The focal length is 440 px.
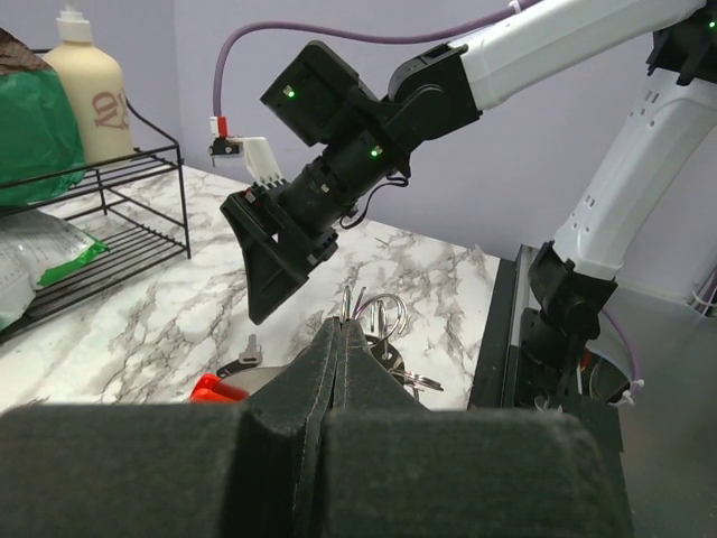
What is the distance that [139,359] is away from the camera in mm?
466

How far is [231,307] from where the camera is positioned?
0.559 m

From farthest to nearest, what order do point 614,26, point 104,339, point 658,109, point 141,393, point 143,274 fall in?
point 143,274 > point 104,339 > point 141,393 > point 658,109 > point 614,26

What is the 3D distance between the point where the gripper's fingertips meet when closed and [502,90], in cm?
28.4

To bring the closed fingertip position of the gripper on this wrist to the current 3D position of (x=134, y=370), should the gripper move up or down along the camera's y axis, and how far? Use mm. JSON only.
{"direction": "down", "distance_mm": 81}

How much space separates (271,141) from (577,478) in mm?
919

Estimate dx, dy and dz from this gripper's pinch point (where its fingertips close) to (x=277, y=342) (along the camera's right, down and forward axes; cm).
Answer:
(-9.3, 6.1, 36.8)

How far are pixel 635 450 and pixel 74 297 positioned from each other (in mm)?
659

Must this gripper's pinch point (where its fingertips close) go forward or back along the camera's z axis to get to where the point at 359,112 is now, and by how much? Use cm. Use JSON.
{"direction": "forward", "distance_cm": 20.8}

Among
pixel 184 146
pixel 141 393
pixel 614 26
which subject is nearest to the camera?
pixel 614 26

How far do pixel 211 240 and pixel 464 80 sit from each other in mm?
482

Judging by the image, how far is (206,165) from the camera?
97.3cm

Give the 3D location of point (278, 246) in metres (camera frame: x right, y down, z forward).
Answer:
(-0.073, -0.025, 0.388)

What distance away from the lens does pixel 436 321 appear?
596 millimetres

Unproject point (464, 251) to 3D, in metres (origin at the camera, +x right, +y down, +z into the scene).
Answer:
(0.182, -0.040, 0.775)

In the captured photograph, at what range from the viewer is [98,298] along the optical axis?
0.538 meters

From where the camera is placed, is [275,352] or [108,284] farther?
[108,284]

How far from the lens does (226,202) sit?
1.236 ft

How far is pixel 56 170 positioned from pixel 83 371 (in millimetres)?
206

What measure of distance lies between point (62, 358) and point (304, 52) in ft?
1.280

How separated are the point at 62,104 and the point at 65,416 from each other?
0.526m

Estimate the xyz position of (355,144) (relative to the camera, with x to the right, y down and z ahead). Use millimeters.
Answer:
(-5, -110, 369)

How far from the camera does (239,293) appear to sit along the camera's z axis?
58.6 centimetres

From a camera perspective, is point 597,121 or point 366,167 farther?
point 597,121

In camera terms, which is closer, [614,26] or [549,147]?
[614,26]

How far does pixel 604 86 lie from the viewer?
64.8cm

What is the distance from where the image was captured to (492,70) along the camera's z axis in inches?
13.40
